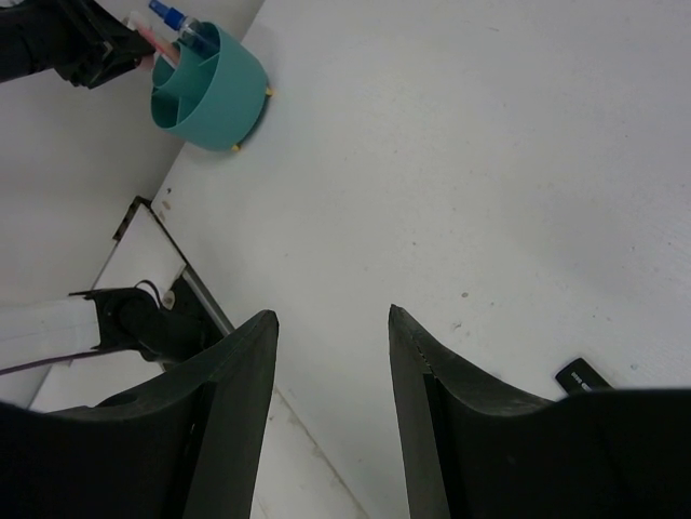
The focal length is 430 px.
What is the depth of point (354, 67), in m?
0.496
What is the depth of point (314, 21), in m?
0.556
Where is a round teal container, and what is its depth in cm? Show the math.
Location: (207, 102)
Edge pixels: (161, 58), (256, 122)
Size in the image = √((256 − 161)² + (122 − 58)²) = 115 px
Real size ≈ 13.8 cm
Depth = focal length × real size ÷ size in the image = 430 × 13.8 ÷ 115 = 51.6 cm
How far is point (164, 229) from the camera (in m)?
0.667
